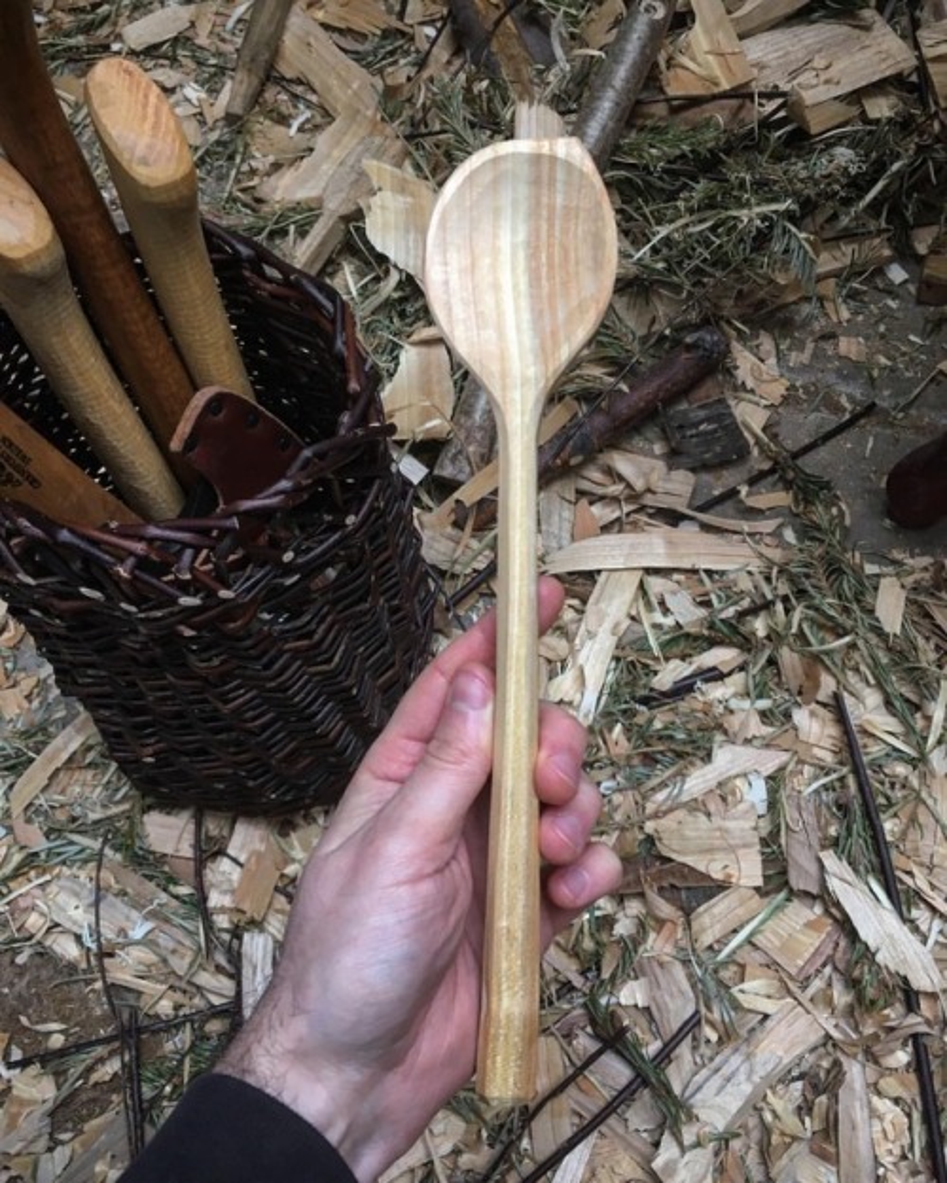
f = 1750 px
[INFO] the wooden spoon located at (x=516, y=351) longest dimension: 315 mm
[INFO] real length of the spoon handle located at (x=512, y=790): 200 mm
[INFO] depth of the spoon handle located at (x=512, y=790): 524 mm
